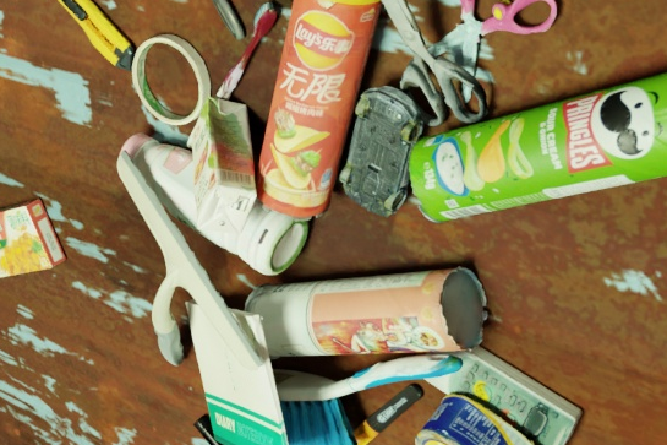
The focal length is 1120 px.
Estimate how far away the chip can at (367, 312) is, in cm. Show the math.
Edges: (244, 309), (483, 287)
Physical size across the view ≈ 21.0 cm
Size in the image = √((483 - 244)² + (309 - 287)²) = 240 px
Distance from the camera = focal length × physical size / size in the image = 1120 × 21.0 / 240 = 98.0 cm
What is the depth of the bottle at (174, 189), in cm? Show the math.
Edges: (122, 150), (297, 256)
Physical size across the view ≈ 19.1 cm
Size in the image = √((297 - 122)² + (256 - 150)²) = 205 px
Distance from the camera = focal length × physical size / size in the image = 1120 × 19.1 / 205 = 104.4 cm
